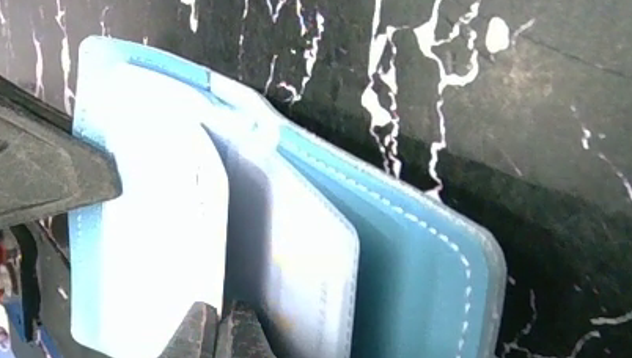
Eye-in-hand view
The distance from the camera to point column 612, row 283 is 3.8 inches.
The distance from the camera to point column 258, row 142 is 5.7 inches.
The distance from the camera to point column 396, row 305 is 4.6 inches.
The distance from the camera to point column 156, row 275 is 7.7 inches.
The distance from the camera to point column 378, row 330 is 4.8 inches.
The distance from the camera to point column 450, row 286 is 4.3 inches.
